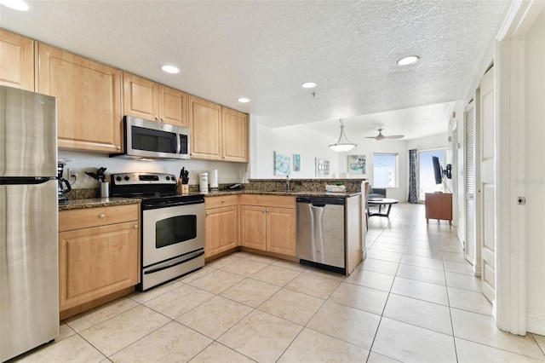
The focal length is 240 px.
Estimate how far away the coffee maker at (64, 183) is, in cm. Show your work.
Opposite edges: (62, 159), (65, 202)
Real span ≈ 36.2 cm
Span in the image = √((65 − 62)² + (202 − 159)²) = 43 px
Depth = focal length × real span ÷ span in the image = 240 × 36.2 ÷ 43 = 202.0 cm
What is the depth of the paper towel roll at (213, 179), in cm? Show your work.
Opposite edges: (213, 169), (214, 190)
Real span ≈ 32.3 cm
Span in the image = √((214 − 213)² + (190 − 169)²) = 21 px
Depth = focal length × real span ÷ span in the image = 240 × 32.3 ÷ 21 = 369.1 cm
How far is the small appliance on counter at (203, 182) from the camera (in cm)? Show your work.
Opposite edges: (203, 172), (203, 193)
Real span ≈ 29.8 cm
Span in the image = 193 − 172 = 21 px
Depth = focal length × real span ÷ span in the image = 240 × 29.8 ÷ 21 = 340.6 cm
